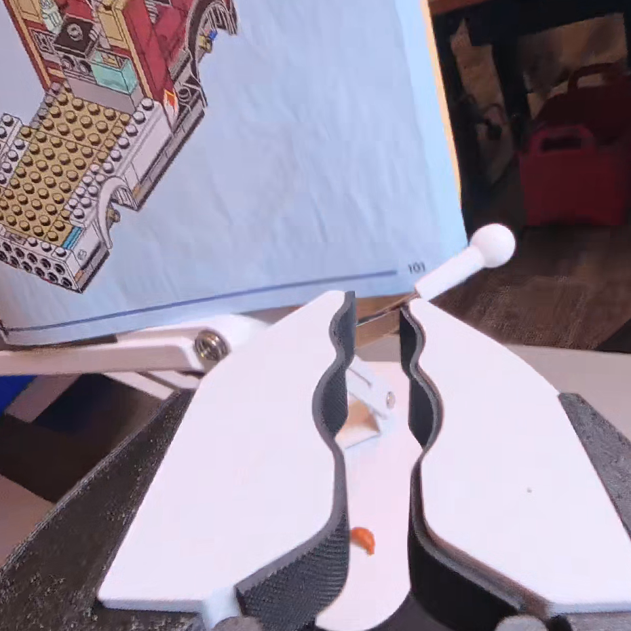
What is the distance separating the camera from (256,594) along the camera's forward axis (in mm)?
65

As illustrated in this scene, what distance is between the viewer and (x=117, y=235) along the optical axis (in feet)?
0.59

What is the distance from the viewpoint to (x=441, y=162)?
132 mm

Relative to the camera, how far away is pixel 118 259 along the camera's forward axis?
0.18 m

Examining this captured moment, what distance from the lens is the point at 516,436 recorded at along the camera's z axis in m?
0.08

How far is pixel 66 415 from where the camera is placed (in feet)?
1.69

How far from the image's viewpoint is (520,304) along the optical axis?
4.805 feet

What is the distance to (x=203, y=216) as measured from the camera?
0.16m
